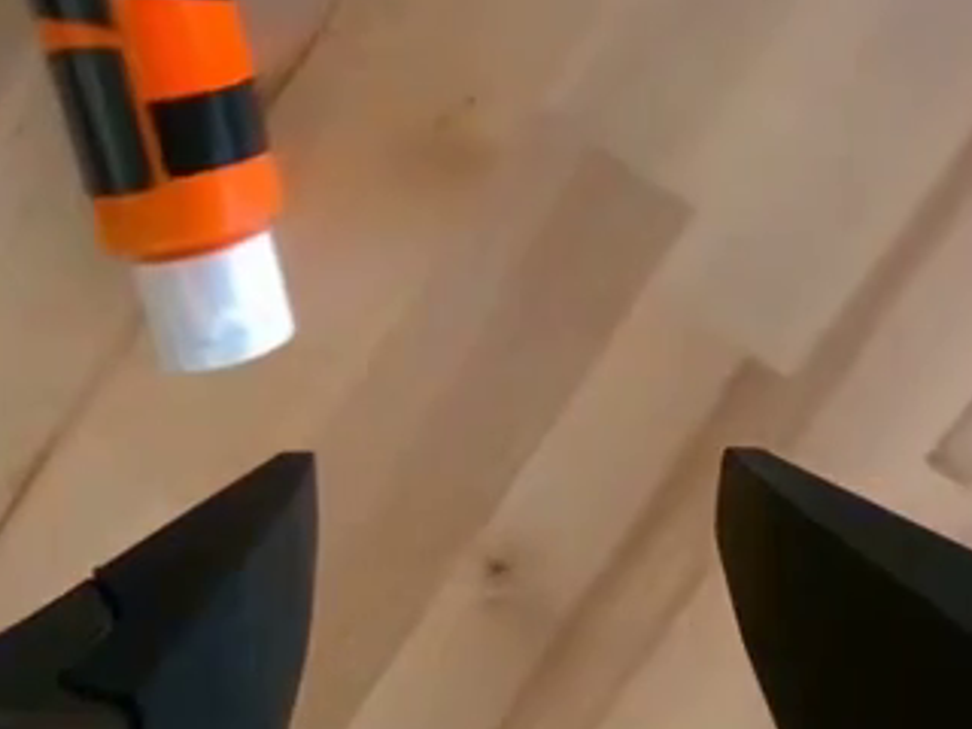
Question: To keep a napkin apart from the white cap at (x=217, y=302), which side of the photo, left or right, should it be placed on?
Options: left | right
Answer: right

Question: A caption banner slides in from one edge of the photo. From which edge, bottom or top, must it come to cover the white cap at (x=217, y=302) before the orange paint bottle at (x=138, y=41)?
Options: bottom | top
Answer: bottom

